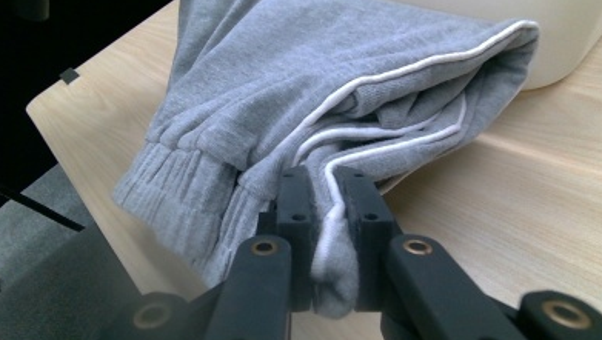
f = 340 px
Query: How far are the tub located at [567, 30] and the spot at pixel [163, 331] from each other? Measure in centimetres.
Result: Around 22 cm.
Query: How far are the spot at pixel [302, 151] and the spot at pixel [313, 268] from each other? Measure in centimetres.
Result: Around 6 cm.
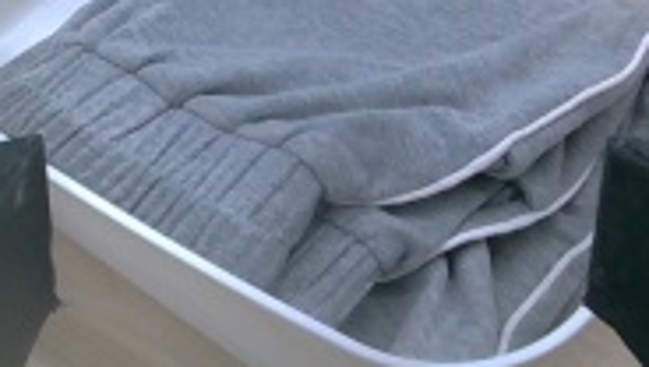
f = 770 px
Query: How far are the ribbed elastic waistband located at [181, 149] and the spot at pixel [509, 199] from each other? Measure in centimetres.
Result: Around 10 cm.
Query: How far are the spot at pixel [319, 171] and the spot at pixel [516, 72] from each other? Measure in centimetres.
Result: Around 8 cm.
